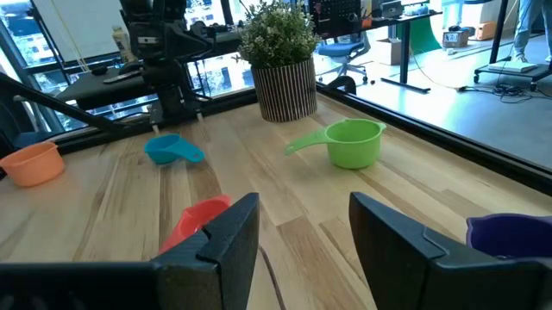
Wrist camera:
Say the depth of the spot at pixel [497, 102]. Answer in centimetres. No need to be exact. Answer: ~264 cm
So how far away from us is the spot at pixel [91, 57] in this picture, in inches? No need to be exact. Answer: ~102 in
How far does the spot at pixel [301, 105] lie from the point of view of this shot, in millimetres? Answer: ~589 mm
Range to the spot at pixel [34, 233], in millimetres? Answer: ~381 mm
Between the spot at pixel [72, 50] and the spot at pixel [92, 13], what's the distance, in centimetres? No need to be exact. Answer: ~41 cm
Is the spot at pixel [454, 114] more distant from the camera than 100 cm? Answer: yes
